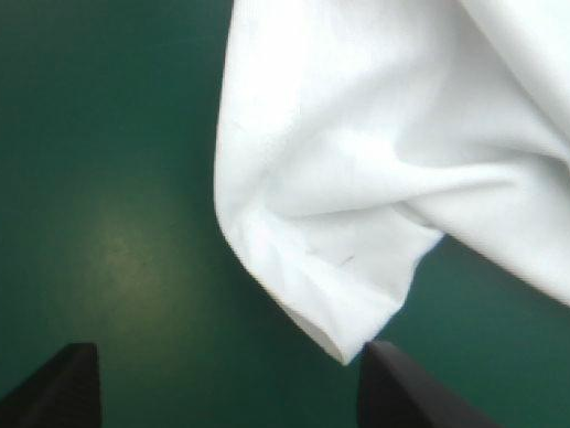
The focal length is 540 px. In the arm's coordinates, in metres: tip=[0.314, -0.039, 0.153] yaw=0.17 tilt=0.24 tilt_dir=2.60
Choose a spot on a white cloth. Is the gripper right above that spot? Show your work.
White cloth: at (387, 126)
Where the gripper would land: (266, 290)
Error right in the image ≈ 0.039 m
Error up in the image ≈ 0.053 m
Image right, in the arm's axes = (cos(yaw), sin(yaw)) = (cos(0.17), sin(0.17)) = (0.986, 0.169)
Image up, in the arm's axes = (-sin(yaw), cos(yaw)) = (-0.169, 0.986)
Move = error right × image right + error up × image up = 0.039 × (0.986, 0.169) + 0.053 × (-0.169, 0.986) = (0.029, 0.059) m
Target = tip + move = (0.314, -0.039) + (0.029, 0.059) = (0.343, 0.020) m
Distance to move = √(0.029² + 0.059²) = 0.066 m
Lined up (within 0.02 m)? 0.066 ≥ 0.02, so no
